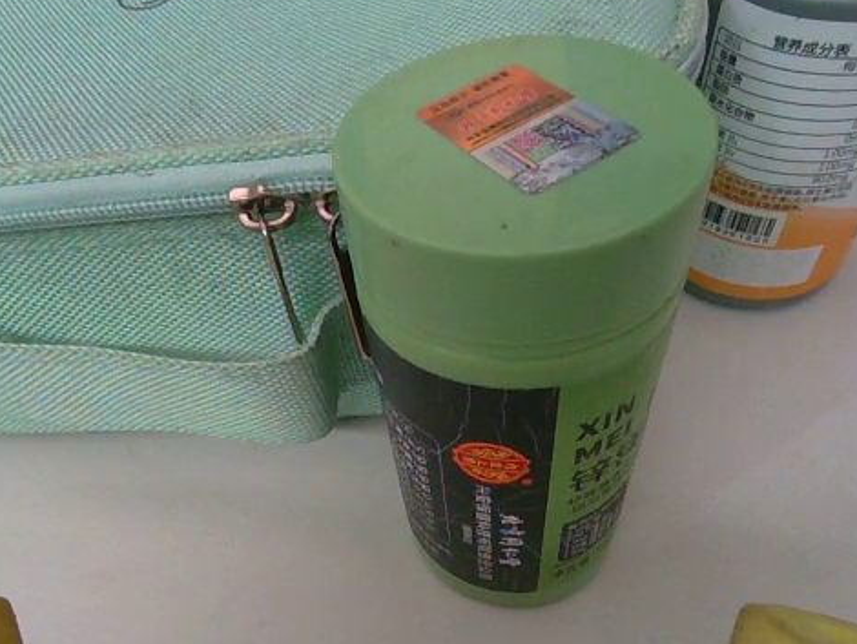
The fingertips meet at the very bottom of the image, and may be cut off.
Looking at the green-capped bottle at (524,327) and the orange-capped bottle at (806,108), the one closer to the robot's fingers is the green-capped bottle.
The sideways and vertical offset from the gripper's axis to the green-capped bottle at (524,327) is 0.02 m right and 0.04 m up.
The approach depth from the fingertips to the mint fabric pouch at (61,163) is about 0.07 m.
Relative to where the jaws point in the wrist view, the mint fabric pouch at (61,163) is 0.05 m up.
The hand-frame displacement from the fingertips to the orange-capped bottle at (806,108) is 0.09 m right, 0.06 m up and 0.10 m forward.
